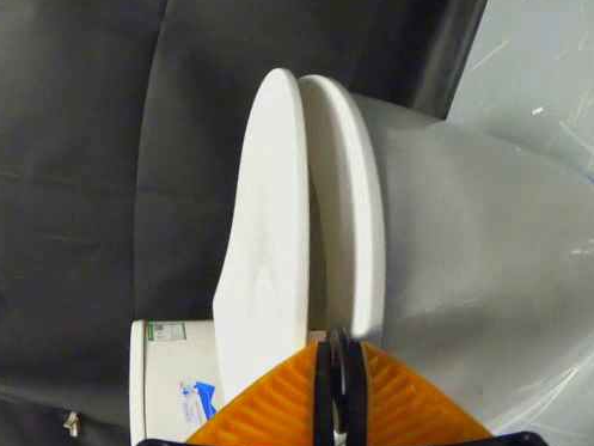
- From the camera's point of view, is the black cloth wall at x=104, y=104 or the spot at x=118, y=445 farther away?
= spot at x=118, y=445
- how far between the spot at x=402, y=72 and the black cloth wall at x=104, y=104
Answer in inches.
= 22.1
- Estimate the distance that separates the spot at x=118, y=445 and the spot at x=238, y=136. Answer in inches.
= 47.1
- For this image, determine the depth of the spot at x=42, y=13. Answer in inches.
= 18.4
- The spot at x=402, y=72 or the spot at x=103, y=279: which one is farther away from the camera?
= spot at x=103, y=279
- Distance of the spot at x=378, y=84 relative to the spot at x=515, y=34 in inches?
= 11.3
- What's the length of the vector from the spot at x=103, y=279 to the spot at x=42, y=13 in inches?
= 25.2
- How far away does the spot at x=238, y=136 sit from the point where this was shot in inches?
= 27.3
